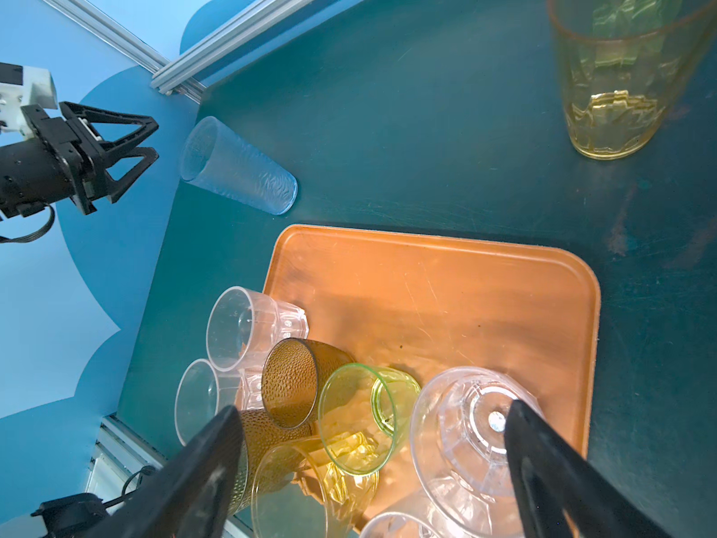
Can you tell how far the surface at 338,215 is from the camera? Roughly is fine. 0.41 metres
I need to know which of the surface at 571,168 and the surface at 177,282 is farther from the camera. the surface at 177,282
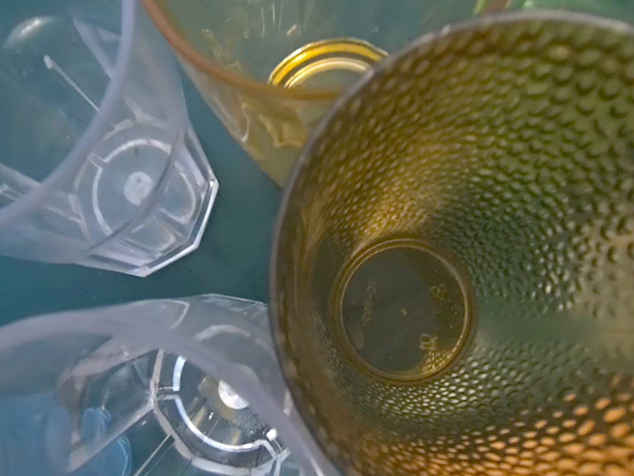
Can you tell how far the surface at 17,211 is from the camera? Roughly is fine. 0.08 metres
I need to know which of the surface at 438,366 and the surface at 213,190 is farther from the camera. the surface at 213,190
